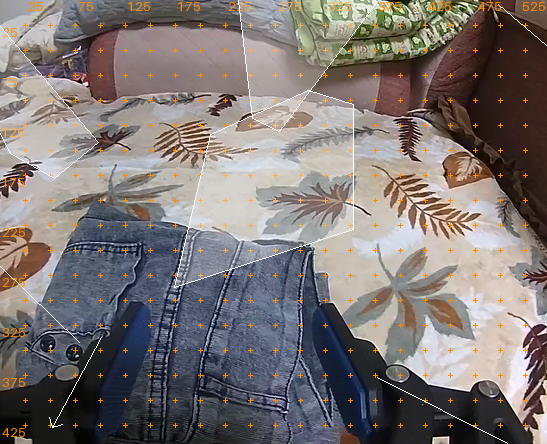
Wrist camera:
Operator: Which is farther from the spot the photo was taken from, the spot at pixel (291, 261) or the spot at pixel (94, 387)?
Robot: the spot at pixel (291, 261)
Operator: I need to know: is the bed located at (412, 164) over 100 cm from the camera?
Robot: no
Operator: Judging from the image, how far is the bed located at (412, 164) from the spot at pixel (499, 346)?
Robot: 36 cm
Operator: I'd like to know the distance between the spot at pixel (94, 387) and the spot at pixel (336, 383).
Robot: 7 cm
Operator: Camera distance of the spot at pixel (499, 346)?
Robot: 28 cm
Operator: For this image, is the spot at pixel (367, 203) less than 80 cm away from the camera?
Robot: yes
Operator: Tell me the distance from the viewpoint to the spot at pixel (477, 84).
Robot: 69 cm
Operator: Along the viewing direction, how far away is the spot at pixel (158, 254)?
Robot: 27 cm
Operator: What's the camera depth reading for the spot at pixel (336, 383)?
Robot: 9 cm
